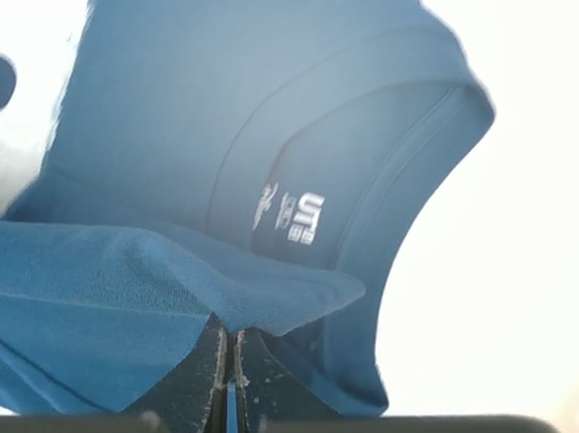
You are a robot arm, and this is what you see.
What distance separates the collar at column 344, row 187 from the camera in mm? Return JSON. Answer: {"result_mm": 241}
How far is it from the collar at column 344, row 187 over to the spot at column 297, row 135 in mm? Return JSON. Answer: {"result_mm": 32}
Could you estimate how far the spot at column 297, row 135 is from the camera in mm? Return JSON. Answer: {"result_mm": 242}
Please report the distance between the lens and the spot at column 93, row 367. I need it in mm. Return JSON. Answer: {"result_mm": 218}
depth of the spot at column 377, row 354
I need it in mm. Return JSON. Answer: {"result_mm": 238}
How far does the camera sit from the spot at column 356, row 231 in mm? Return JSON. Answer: {"result_mm": 240}
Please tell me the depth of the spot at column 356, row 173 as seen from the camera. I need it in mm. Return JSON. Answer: {"result_mm": 241}
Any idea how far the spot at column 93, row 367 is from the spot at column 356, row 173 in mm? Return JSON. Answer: {"result_mm": 148}
